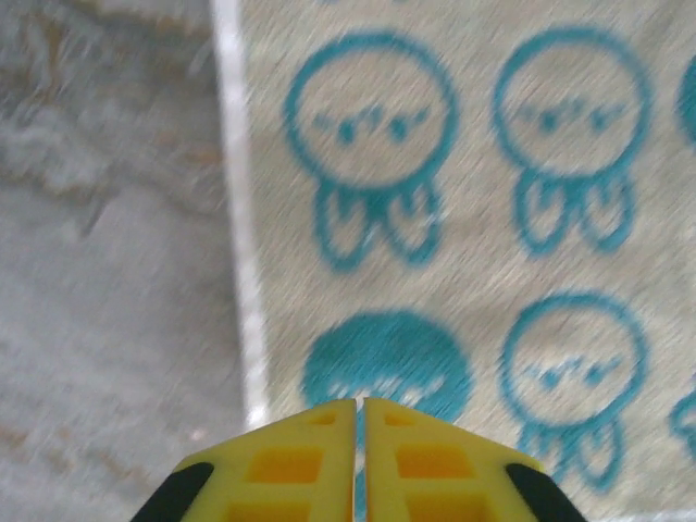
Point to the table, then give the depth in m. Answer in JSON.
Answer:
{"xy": [109, 326], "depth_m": 0.129}

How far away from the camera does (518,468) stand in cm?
6.2

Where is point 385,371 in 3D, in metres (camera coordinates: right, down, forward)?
(0.010, 0.034, 0.131)

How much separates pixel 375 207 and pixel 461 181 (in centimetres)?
2.8

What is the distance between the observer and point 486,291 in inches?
5.30

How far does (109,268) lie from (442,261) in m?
0.101

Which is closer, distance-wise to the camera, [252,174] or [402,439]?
[402,439]

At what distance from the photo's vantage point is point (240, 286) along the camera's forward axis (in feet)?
0.431

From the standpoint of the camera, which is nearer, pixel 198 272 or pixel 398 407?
pixel 398 407

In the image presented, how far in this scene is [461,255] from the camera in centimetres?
13.2

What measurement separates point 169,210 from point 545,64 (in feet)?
0.402

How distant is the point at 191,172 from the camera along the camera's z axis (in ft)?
0.416

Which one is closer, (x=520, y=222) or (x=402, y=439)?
(x=402, y=439)

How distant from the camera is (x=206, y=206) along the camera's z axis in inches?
5.04

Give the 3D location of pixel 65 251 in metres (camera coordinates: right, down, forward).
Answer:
(-0.086, -0.003, 0.126)

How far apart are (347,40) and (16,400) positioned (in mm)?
148

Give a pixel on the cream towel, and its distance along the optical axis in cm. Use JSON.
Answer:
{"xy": [468, 218], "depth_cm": 13.2}

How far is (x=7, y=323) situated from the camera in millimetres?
127

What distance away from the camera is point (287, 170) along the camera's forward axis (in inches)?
5.01
